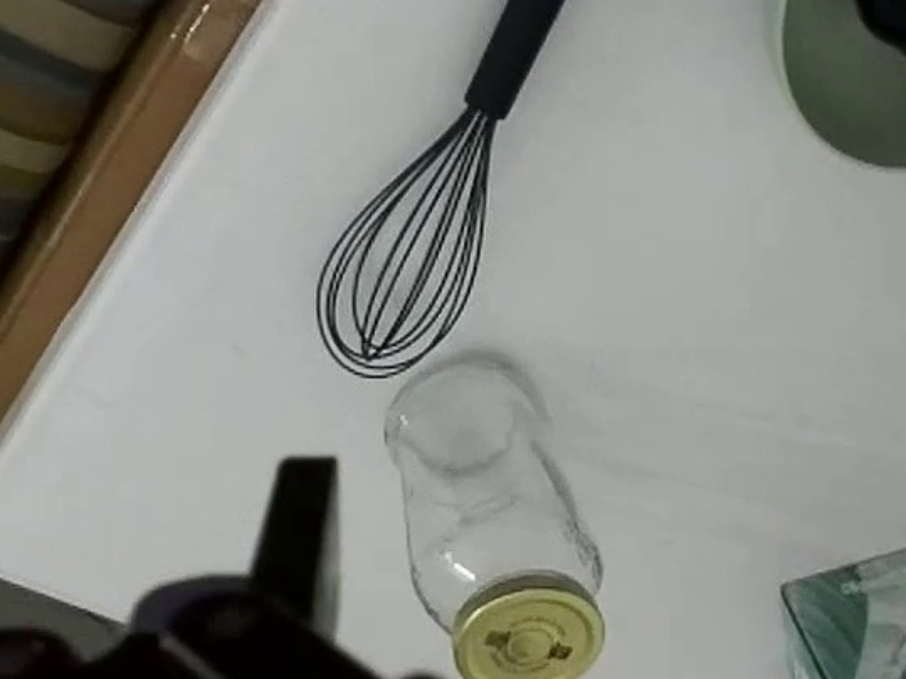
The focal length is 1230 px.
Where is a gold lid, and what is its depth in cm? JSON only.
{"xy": [532, 619], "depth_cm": 52.2}
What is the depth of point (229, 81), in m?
0.57
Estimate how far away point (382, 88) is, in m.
0.57
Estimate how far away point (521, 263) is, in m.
0.64
